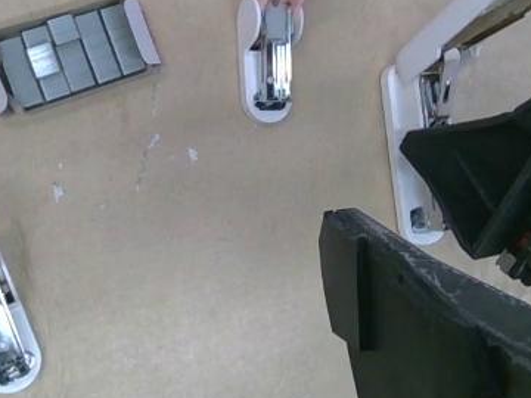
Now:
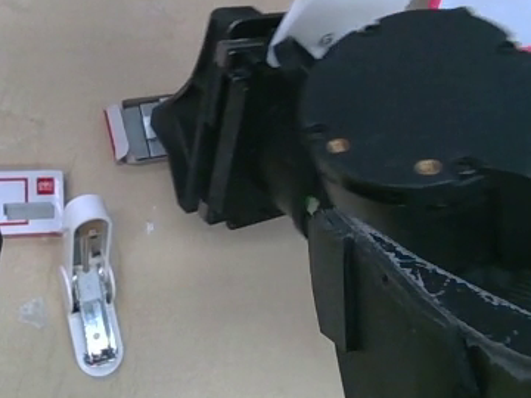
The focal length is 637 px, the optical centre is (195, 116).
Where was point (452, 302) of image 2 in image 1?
on the gripper
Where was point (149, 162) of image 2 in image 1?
[47, 108]
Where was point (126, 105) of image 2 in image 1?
[0, 37]
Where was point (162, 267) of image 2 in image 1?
[82, 240]
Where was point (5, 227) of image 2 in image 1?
out of view
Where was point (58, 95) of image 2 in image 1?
out of view
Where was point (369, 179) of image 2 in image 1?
moved
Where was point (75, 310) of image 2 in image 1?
out of view
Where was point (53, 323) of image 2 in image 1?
out of view
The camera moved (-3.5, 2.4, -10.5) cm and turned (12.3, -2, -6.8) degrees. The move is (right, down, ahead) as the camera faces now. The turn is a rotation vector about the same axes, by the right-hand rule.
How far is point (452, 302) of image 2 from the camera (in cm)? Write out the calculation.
Match in image 1: it moves with the camera, so can't triangulate
Depth by eye ≈ 9.0 cm
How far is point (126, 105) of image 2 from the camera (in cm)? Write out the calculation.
Match in image 1: (0, 37)
Lens distortion: small
With the camera's turn undone = (0, 37) rotated by (-12.3, 2, 6.8) degrees = (28, 153)
Shift in x = 28 − 126 = -98 px
Pixels from centre = 28 − 195 = -167 px
Depth = (focal length × move right − pixels from centre × move ahead) / shift = (637 × (-3.5) − (-167) × (-10.5)) / (-98) = (-2229.5 − 1753.5) / (-98) = -3983 / (-98) = 40.6 cm
